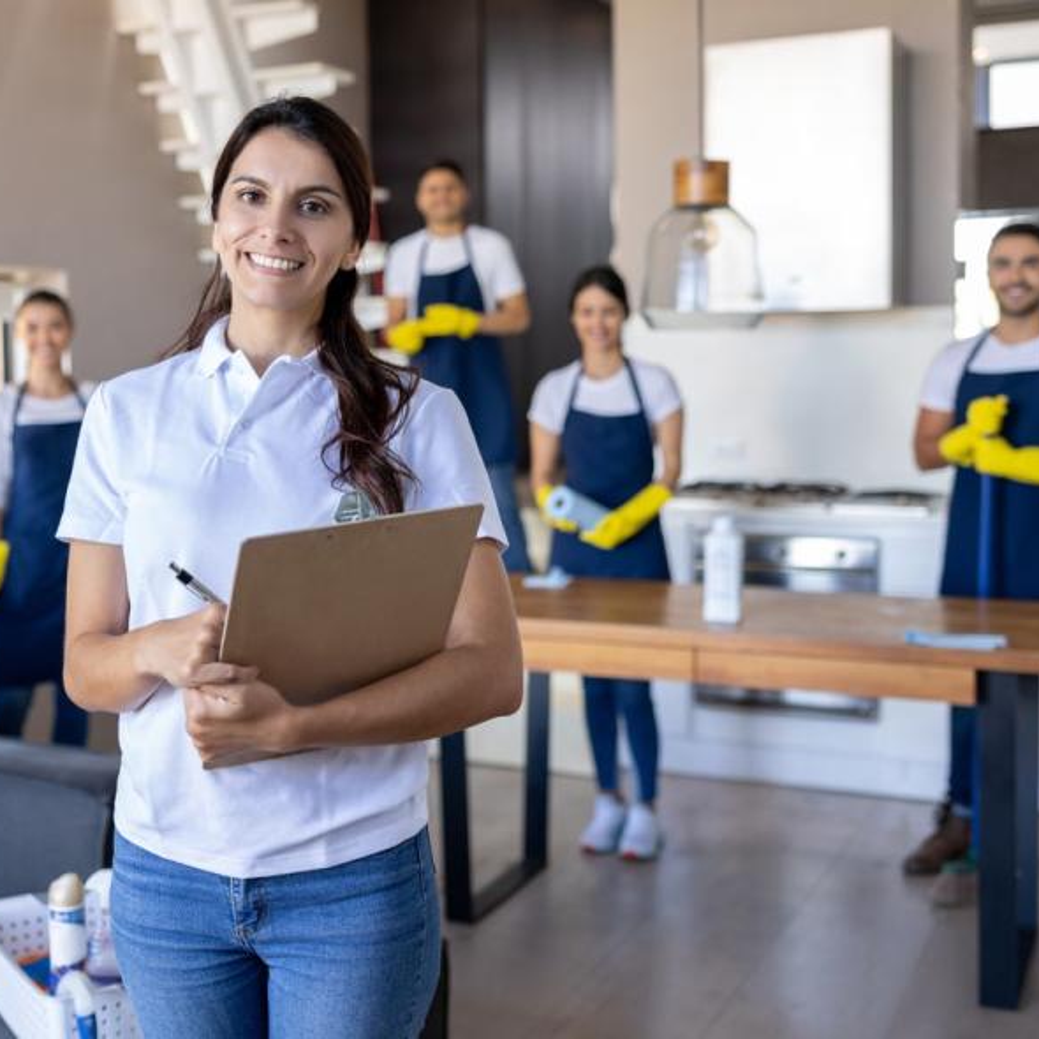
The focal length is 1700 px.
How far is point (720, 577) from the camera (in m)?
3.60
